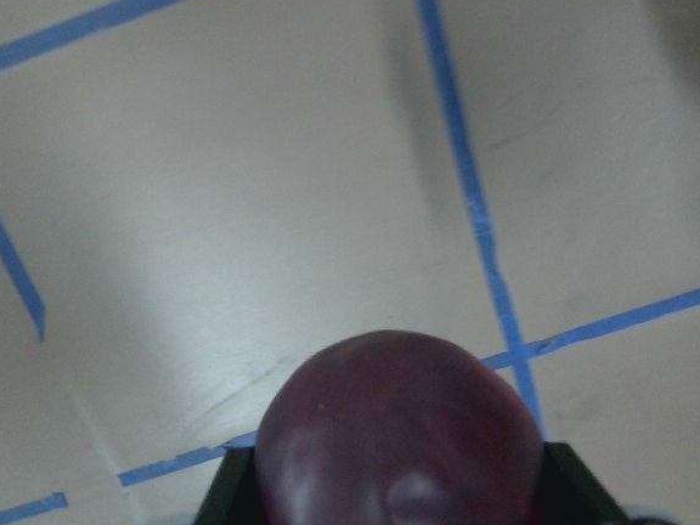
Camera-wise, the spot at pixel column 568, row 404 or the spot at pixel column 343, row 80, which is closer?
The nearer to the camera, of the spot at pixel column 568, row 404 and the spot at pixel column 343, row 80, is the spot at pixel column 343, row 80.
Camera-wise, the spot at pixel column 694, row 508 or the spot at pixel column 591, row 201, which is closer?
The nearer to the camera, of the spot at pixel column 694, row 508 and the spot at pixel column 591, row 201, is the spot at pixel column 591, row 201.
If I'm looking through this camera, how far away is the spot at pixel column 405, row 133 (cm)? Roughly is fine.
Measured from the camera, the spot at pixel column 405, row 133 is 29 centimeters away.
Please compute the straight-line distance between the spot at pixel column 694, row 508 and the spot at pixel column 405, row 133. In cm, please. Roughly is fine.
The segment joining the spot at pixel column 694, row 508 and the spot at pixel column 405, row 133 has a length of 31 centimeters.
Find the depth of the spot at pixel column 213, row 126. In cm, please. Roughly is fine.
From the viewpoint of this photo, the spot at pixel column 213, row 126 is 28 centimeters away.
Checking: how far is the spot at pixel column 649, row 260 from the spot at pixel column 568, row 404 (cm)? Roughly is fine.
The real-world distance between the spot at pixel column 649, row 260 and the spot at pixel column 568, row 404 is approximately 10 centimeters.
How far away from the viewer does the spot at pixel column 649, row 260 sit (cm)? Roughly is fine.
Measured from the camera, the spot at pixel column 649, row 260 is 31 centimeters away.
